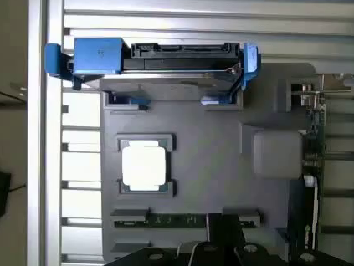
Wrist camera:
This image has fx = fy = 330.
How far into the scene is the drive located at (173, 60), counting from the camera?
A: 4.1 centimeters
B: 18.3 centimeters
C: 8.6 centimeters
B

Measure how far the surface at (139, 164) and the thin green ram located at (180, 221) are from each other.
A: 7.2 centimeters
B: 4.2 centimeters
A

From the drive located at (173, 60), how far is the holder located at (206, 142)?
A: 10.8 centimeters
B: 4.9 centimeters
C: 7.2 centimeters
D: 16.0 centimeters
D

Which is closer: the surface at (18, 124), the surface at (122, 165)?
A: the surface at (122, 165)
B: the surface at (18, 124)
A

The holder located at (206, 142) is how far from the camera?
A: 151.1 centimeters
B: 33.2 centimeters
C: 70.8 centimeters
B

How far would I have to move to get from the surface at (122, 165) to the surface at (18, 124) in a straight line?
A: 105.6 centimeters
B: 150.1 centimeters
A

Tell me the distance from the viewpoint to the thin green ram located at (180, 221).
A: 33.5 centimeters
B: 20.9 centimeters
A

I'm checking: the surface at (214, 11) further than 80 centimeters from the camera?
A: Yes
B: No
B

